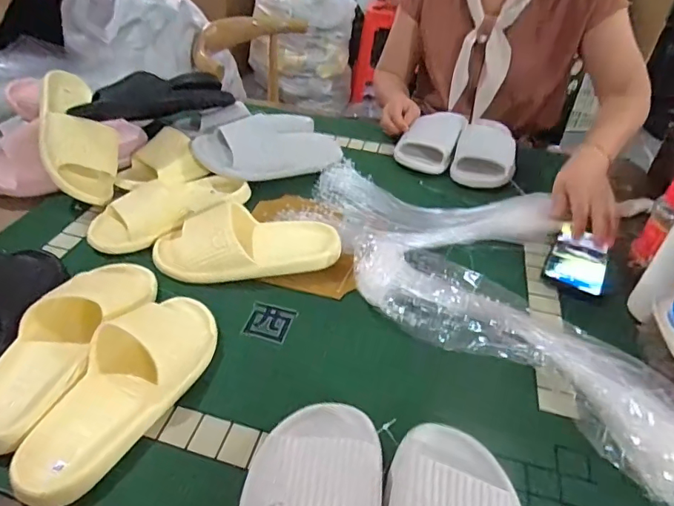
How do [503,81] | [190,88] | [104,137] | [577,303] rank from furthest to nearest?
[503,81] → [190,88] → [104,137] → [577,303]

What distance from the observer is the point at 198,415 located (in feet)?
1.531

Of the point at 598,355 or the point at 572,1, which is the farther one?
the point at 572,1

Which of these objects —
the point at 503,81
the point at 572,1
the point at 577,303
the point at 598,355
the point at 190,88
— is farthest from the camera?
the point at 503,81

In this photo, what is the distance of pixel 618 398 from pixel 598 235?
0.326 metres

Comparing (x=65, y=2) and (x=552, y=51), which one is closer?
(x=552, y=51)

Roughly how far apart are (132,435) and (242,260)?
0.250 metres

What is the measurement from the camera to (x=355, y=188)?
810mm

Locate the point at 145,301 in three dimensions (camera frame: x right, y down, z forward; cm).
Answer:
(-23.0, 5.8, 55.3)

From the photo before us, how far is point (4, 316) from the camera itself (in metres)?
0.500

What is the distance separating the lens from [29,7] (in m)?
1.209

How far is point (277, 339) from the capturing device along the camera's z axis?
0.554 m

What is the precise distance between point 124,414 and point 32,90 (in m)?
0.759

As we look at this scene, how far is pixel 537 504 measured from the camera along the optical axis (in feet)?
1.404

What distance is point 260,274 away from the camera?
0.626 meters

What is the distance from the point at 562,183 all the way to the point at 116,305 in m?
0.677

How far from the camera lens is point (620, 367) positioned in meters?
0.486

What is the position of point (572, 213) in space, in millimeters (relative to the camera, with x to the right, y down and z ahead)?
(355, -60, 734)

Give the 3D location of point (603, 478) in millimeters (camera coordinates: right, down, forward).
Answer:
(242, 206, 444)

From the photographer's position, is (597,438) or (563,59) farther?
(563,59)

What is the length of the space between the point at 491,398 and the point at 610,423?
0.107 meters

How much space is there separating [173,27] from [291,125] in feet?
1.936

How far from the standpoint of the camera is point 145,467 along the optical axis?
1.379ft
